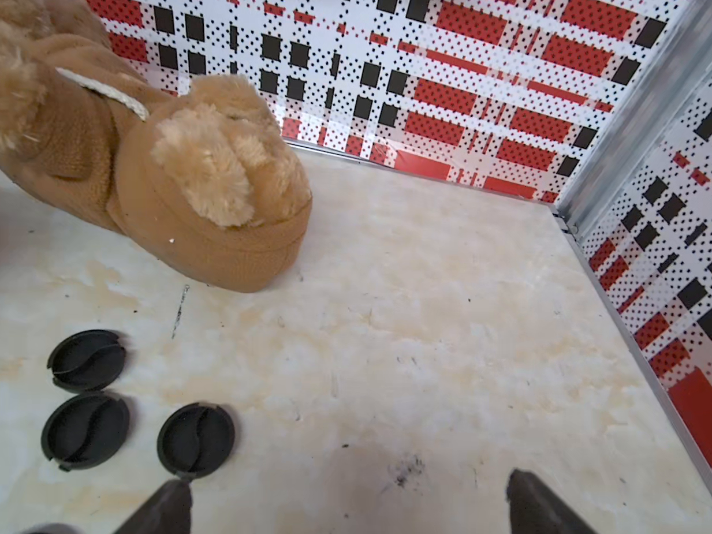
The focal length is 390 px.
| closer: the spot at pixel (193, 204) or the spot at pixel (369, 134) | the spot at pixel (193, 204) |
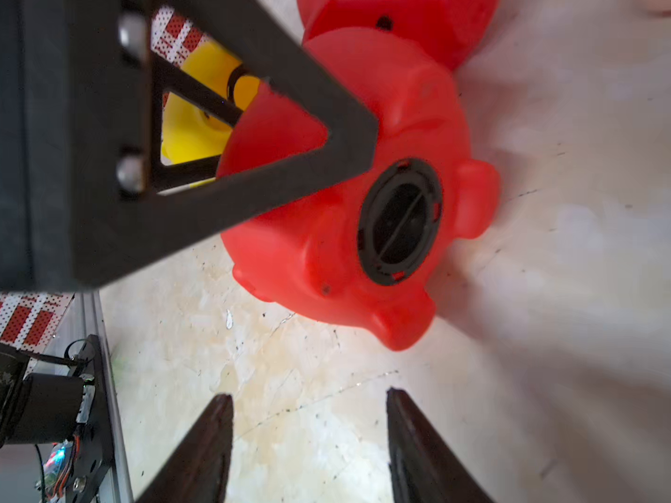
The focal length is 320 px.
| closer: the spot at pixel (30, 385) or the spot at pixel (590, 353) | the spot at pixel (590, 353) |
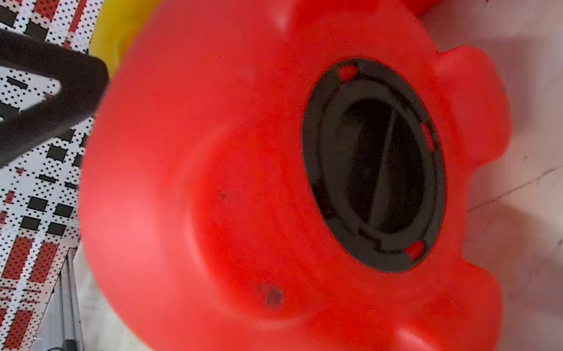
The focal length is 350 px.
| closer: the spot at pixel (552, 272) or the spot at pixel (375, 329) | the spot at pixel (375, 329) |
